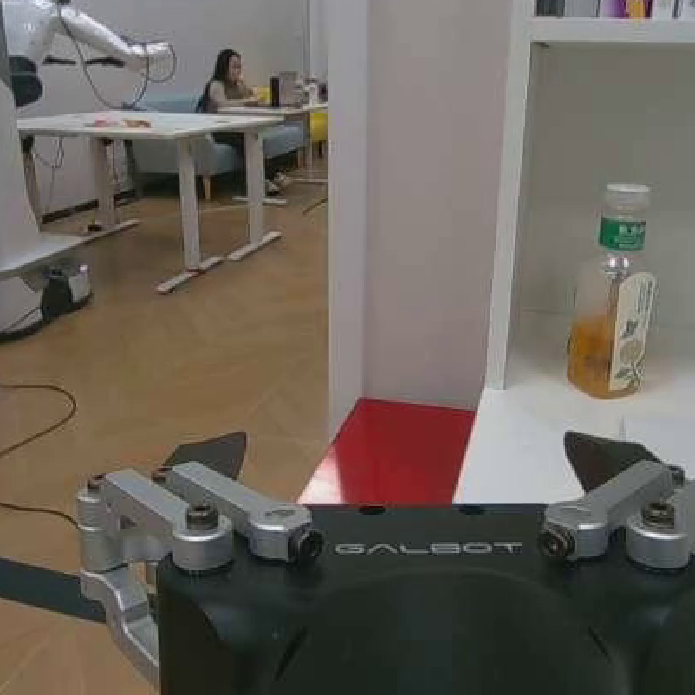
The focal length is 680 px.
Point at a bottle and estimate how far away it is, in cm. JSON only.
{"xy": [614, 300], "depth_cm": 62.4}
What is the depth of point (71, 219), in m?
4.376
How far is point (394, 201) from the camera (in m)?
0.896
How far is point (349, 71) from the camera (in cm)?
85.6
